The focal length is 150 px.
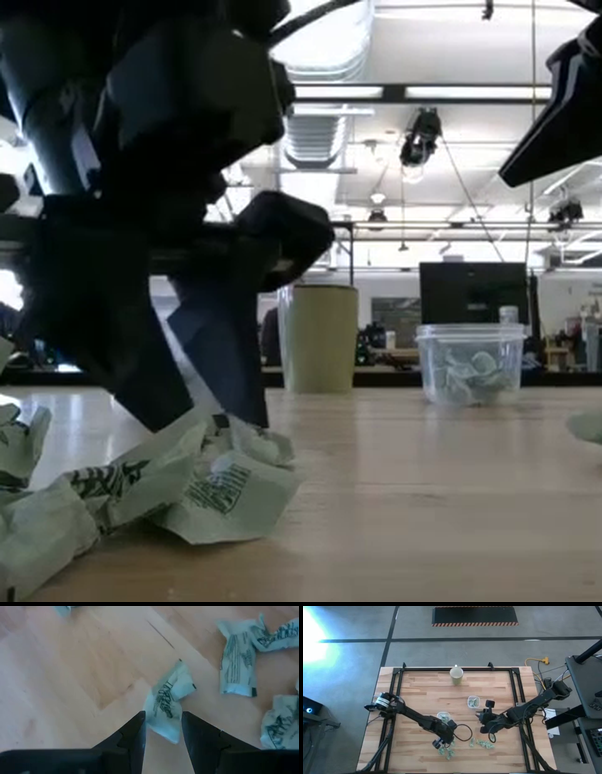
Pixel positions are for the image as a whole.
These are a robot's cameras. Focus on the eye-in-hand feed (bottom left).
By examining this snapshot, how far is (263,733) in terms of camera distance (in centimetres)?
9.5

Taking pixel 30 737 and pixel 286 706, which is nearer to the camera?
pixel 286 706

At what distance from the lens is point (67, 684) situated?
0.426 feet

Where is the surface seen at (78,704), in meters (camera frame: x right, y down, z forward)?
(-0.060, 0.011, 0.125)

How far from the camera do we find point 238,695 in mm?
110

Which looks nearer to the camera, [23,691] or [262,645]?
[262,645]

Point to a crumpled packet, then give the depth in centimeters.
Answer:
(168, 701), 10.8 centimeters

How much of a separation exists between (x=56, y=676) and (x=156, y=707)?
9.4cm

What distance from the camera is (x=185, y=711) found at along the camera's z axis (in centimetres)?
10.7

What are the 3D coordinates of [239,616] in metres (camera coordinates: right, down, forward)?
(0.072, -0.060, 0.120)

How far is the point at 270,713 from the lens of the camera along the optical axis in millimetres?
98

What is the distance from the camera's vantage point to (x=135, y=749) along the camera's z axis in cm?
6.9

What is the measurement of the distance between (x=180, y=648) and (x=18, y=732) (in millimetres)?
153

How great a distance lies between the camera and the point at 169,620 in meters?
0.128

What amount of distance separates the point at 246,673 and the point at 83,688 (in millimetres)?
126

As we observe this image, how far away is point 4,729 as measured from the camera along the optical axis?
0.426ft

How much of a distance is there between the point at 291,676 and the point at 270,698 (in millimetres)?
22
